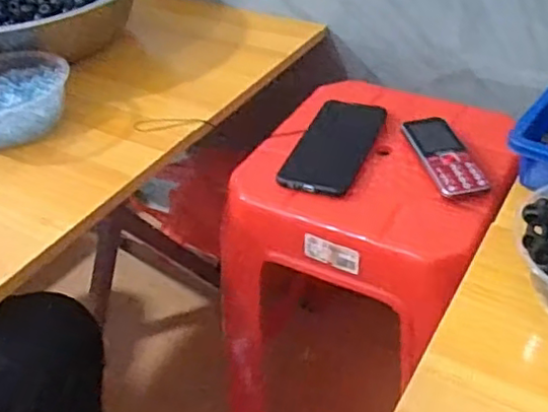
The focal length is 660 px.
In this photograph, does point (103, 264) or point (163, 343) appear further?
point (163, 343)

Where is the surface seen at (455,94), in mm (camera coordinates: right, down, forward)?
(250, -153, 881)

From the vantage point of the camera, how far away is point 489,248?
54.9cm

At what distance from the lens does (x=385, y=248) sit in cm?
63.1

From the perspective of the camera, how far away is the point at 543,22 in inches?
29.39

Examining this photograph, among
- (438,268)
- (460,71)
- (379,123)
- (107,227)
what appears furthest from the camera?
(107,227)

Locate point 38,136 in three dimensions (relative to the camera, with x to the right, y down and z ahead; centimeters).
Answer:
(-25.9, -7.9, 75.3)

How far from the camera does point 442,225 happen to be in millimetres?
631

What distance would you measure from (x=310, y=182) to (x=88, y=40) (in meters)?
0.43

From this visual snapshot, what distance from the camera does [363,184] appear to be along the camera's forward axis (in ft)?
2.27

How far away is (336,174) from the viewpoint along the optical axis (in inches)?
27.59

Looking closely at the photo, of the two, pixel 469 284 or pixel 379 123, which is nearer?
pixel 469 284

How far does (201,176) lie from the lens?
1254 millimetres

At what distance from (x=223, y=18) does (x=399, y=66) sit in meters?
0.29

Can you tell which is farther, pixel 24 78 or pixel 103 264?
pixel 103 264

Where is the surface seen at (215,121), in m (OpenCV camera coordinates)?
(-0.067, -0.099, 0.768)

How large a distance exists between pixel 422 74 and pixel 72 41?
484 millimetres

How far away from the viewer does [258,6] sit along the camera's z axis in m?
0.99

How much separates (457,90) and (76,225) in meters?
0.52

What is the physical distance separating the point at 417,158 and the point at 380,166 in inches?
1.63

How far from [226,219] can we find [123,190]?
0.12 m

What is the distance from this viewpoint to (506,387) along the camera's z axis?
0.47 m

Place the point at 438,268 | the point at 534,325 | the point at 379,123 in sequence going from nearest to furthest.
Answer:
1. the point at 534,325
2. the point at 438,268
3. the point at 379,123
